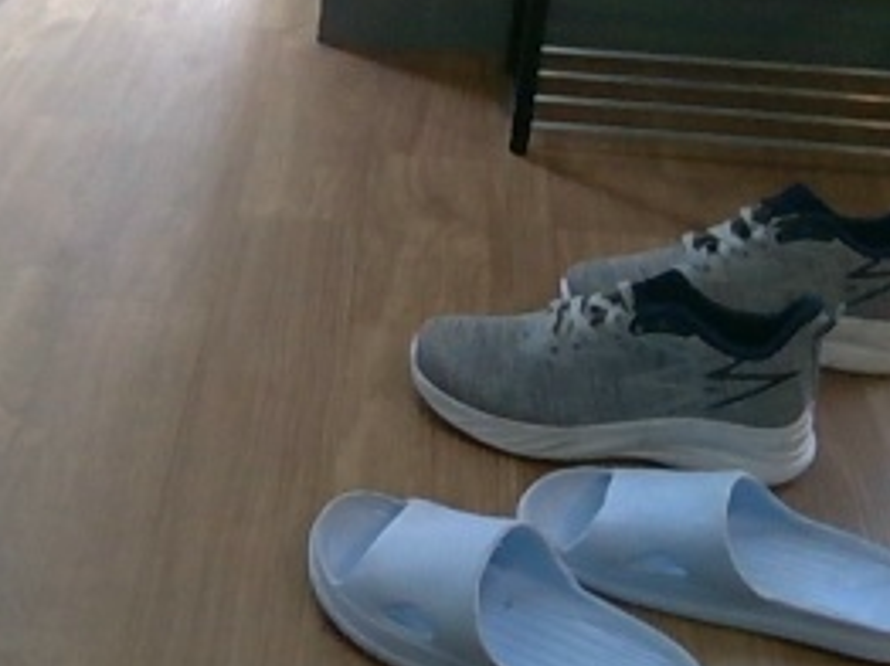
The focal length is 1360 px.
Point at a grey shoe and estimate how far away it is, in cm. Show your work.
Pixel: (630, 375)
Opposite edges: (412, 344), (814, 388)
Span in pixels = √((814 - 412)² + (388 - 344)²) = 404 px
Physical span ≈ 25.3 cm
Distance from the camera = focal length · physical span / span in pixels = 1360 · 25.3 / 404 = 85.2 cm
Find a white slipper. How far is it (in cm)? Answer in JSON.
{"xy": [450, 596], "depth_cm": 69.8}
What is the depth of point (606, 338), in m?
0.856
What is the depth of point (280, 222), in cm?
108.2
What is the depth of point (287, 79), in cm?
131.0
